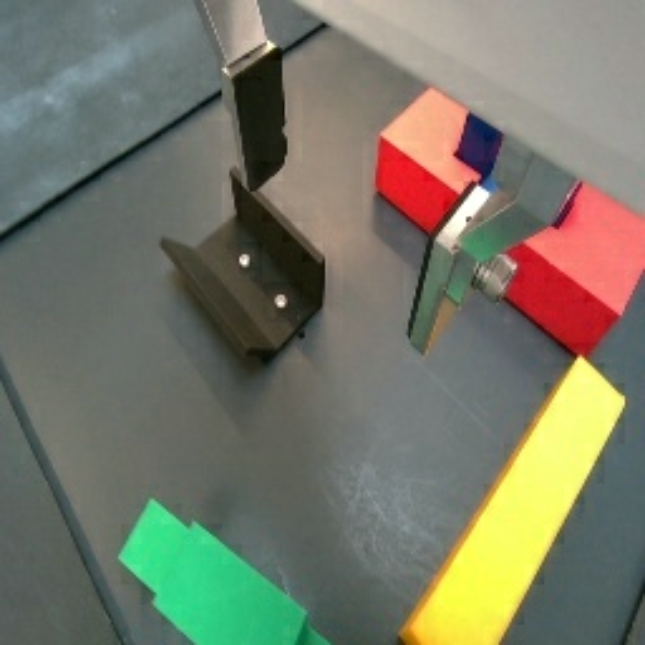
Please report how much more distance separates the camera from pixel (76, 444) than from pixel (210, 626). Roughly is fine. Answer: 0.14m
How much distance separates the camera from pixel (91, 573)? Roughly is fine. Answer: 0.27m
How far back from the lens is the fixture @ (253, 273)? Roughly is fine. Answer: 0.37m
